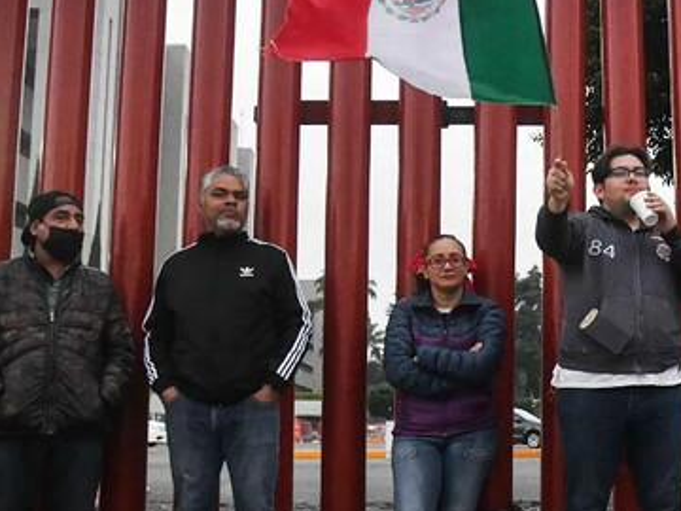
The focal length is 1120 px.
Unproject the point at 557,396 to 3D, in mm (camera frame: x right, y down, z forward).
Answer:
(853, 555, 4375)

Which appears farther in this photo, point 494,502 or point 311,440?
point 311,440

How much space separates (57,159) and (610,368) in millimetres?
2566

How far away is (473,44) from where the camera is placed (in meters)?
4.11

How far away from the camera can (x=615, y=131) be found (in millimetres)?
4860

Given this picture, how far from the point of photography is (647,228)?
4.16 meters

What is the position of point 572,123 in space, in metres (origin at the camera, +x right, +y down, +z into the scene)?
(1.02, -0.58, 4.88)

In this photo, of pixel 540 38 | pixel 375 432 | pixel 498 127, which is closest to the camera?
pixel 540 38

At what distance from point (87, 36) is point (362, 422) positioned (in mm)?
2143

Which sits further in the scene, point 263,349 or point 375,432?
point 375,432

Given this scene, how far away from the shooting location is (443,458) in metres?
4.33

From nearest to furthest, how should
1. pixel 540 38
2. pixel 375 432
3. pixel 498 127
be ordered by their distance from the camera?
pixel 540 38
pixel 498 127
pixel 375 432

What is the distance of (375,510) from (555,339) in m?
5.01

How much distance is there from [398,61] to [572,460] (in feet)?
5.20

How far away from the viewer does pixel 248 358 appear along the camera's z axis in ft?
14.2

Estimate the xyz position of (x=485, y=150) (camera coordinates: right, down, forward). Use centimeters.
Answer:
(64, -46, 494)

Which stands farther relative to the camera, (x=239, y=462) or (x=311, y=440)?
(x=311, y=440)

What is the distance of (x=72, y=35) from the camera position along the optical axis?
16.9ft

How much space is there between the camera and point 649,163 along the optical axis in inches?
167

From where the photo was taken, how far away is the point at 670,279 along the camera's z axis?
4.16 m

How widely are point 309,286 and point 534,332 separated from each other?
1468 cm

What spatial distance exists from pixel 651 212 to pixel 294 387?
168cm

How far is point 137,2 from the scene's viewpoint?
512cm
